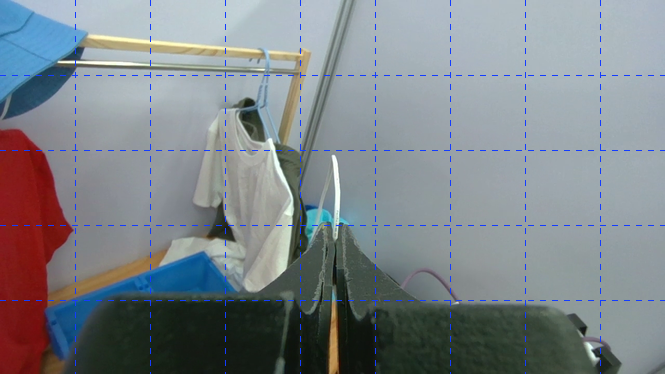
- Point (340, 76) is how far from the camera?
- 101.8 cm.
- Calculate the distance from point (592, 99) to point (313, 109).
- 72.1 cm.
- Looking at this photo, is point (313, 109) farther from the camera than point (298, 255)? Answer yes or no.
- Yes.
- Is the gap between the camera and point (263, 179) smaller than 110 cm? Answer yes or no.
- Yes.
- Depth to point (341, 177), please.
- 108.6 cm.
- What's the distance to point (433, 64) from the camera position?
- 83.4 cm.
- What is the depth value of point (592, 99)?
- 65.0 cm.
